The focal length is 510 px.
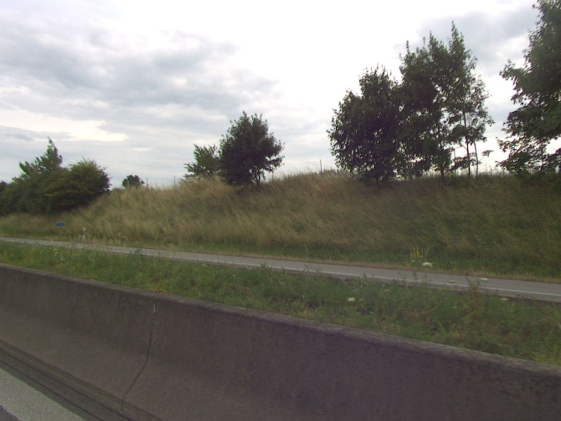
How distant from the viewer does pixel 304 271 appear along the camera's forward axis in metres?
16.6

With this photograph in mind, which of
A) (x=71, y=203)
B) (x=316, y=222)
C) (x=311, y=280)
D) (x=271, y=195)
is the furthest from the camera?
(x=71, y=203)

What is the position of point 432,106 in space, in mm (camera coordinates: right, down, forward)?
(7593, -5015, 24653)

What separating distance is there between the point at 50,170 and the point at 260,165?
34824 millimetres

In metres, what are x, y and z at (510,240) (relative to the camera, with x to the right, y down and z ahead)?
(8.96, 1.16, 19.16)

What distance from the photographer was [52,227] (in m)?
50.8

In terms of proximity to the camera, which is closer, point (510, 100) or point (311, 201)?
point (510, 100)

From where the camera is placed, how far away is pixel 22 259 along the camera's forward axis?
791 centimetres

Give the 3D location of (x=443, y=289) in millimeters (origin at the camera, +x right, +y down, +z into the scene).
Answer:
(3839, 1818, 11743)

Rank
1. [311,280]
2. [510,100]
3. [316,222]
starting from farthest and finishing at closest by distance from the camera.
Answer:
1. [316,222]
2. [510,100]
3. [311,280]

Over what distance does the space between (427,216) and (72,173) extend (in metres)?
42.6

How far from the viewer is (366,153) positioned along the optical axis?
89.2 ft

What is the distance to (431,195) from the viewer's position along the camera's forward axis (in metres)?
25.3

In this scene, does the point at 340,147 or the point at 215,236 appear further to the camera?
the point at 215,236

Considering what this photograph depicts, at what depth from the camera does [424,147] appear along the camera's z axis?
2360 centimetres

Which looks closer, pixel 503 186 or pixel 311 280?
pixel 311 280

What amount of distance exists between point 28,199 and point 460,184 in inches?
2122

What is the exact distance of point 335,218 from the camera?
1068 inches

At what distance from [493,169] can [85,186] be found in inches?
1671

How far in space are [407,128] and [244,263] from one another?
10.9 m

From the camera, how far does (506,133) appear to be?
23.4 metres

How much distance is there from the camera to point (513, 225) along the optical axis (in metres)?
20.1

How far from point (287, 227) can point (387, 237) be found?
7.02 metres
